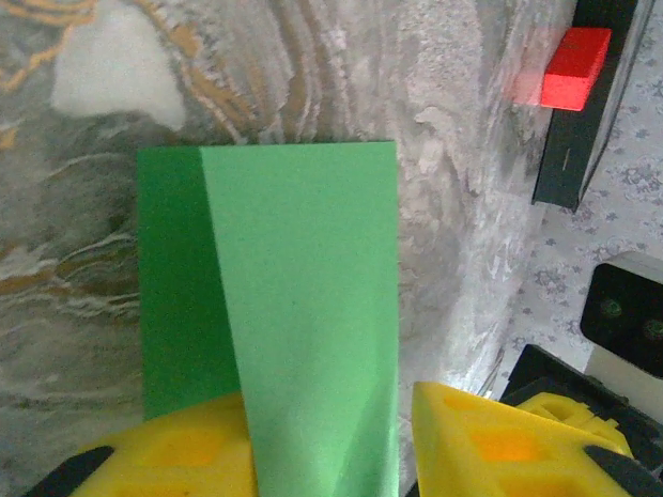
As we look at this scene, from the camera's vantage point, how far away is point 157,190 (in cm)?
7.1

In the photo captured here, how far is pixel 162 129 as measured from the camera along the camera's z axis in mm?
73

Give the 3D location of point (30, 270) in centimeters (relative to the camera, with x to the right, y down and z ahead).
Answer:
(-4.5, 0.3, 6.3)

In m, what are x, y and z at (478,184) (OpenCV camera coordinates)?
(0.088, -0.038, 0.248)

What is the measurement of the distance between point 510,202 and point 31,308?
34.5cm

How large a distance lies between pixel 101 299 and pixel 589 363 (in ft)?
0.69

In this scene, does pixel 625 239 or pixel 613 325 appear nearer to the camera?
pixel 613 325

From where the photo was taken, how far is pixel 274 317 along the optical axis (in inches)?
2.67

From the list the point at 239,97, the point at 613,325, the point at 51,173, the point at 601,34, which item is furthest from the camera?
the point at 601,34

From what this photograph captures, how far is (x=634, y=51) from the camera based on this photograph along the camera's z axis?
1.376ft

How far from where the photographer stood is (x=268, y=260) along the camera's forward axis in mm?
66

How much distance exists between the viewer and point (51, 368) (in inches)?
2.77

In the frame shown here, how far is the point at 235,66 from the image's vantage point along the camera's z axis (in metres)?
0.08

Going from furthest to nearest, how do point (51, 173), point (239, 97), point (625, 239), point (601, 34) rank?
1. point (625, 239)
2. point (601, 34)
3. point (239, 97)
4. point (51, 173)

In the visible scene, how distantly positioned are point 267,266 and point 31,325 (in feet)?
0.12

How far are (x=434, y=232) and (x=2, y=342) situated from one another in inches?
7.07

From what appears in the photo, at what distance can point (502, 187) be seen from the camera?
302 mm

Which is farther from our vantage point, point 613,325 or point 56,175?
point 613,325

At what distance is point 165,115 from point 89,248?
2.6 cm

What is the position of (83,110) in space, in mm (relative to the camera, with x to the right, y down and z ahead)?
(-37, -20, 62)

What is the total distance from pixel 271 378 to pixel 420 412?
3.1 cm

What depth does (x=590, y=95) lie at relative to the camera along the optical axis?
1.131 feet

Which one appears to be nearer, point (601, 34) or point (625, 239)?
point (601, 34)
